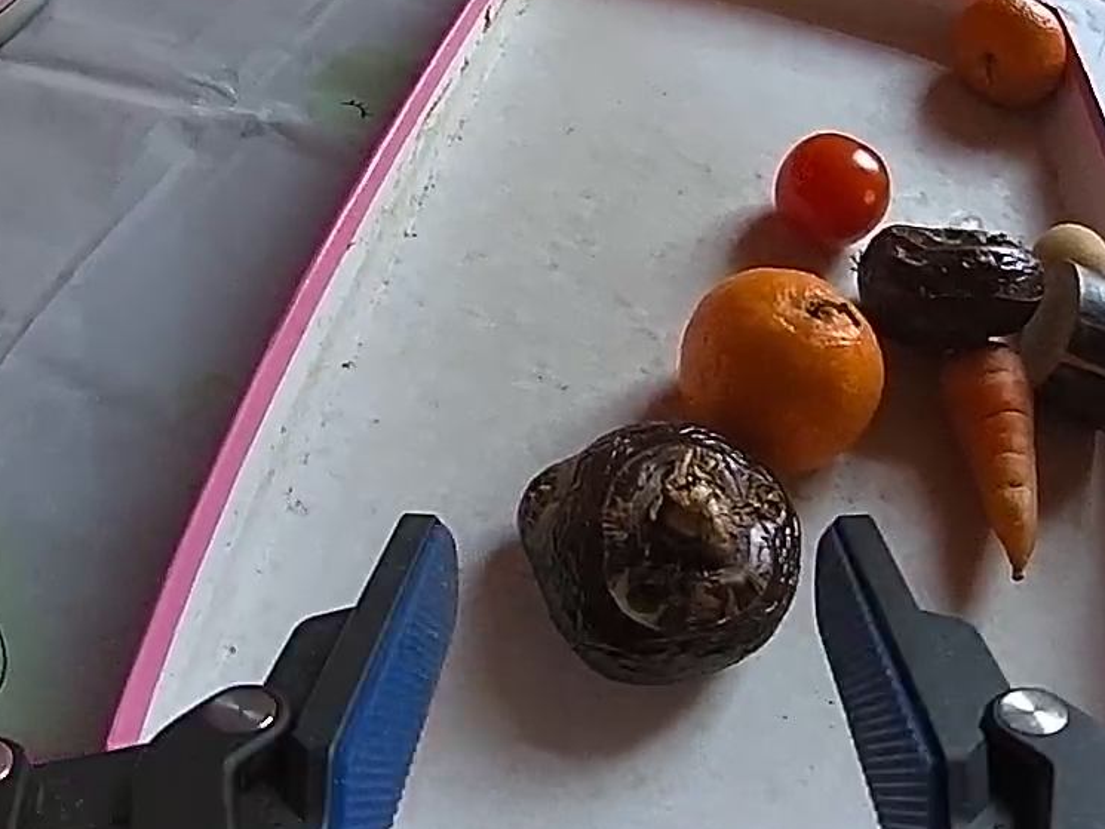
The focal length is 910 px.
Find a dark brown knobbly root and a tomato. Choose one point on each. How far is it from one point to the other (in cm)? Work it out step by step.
Dark brown knobbly root: pixel (665, 570), depth ~ 14.1 cm
Tomato: pixel (834, 184), depth ~ 21.7 cm
Difference in the image plane ~ 8.3 cm
Depth difference = 21.7 - 14.1 = 7.6 cm
Distance = sqrt(difference in the image plane**2 + depth difference**2) = sqrt(8.3**2 + 7.6**2) = 11.3 cm
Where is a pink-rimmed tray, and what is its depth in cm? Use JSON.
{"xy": [341, 236], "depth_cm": 17.2}
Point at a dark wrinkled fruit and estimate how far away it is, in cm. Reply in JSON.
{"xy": [950, 283], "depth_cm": 19.0}
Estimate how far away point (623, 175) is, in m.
0.236
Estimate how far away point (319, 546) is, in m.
0.157
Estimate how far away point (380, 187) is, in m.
0.187
